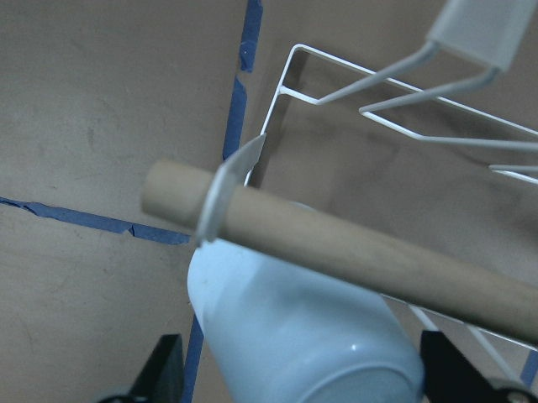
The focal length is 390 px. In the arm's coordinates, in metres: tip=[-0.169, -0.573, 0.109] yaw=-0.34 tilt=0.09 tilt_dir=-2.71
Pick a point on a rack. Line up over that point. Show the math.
Rack: at (371, 76)
Going straight down, the gripper lands at: (298, 262)
Gap right in the image ≈ 0.046 m
Gap up in the image ≈ 0.121 m
Image right, in the arm's axes = (cos(yaw), sin(yaw)) = (cos(-0.34), sin(-0.34)) = (0.943, -0.333)
Image up, in the arm's axes = (-sin(yaw), cos(yaw)) = (0.333, 0.943)
Move = gap right × image right + gap up × image up = 0.046 × (0.943, -0.333) + 0.121 × (0.333, 0.943) = (0.084, 0.099) m
New position = tip + move = (-0.169, -0.573) + (0.084, 0.099) = (-0.085, -0.474) m
Length of the move = √(0.084² + 0.099²) = 0.130 m
Already lined up (within 0.02 m)? 0.130 ≥ 0.02, so no
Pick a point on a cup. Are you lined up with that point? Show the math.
Cup: at (294, 335)
Going straight down, the gripper lands at: (298, 262)
Gap right in the image ≈ -0.002 m
Gap up in the image ≈ 0.026 m (measured in the arm's xy plane; from this camera angle, the point appears below the landing spot)
Image right, in the arm's axes = (cos(yaw), sin(yaw)) = (cos(-0.34), sin(-0.34)) = (0.943, -0.333)
Image up, in the arm's axes = (-sin(yaw), cos(yaw)) = (0.333, 0.943)
Move = gap right × image right + gap up × image up = -0.002 × (0.943, -0.333) + 0.026 × (0.333, 0.943) = (0.007, 0.025) m
New position = tip + move = (-0.169, -0.573) + (0.007, 0.025) = (-0.162, -0.548) m
Length of the move = √(0.007² + 0.025²) = 0.026 m
Lined up (within 0.02 m)? 0.026 ≥ 0.02, so no
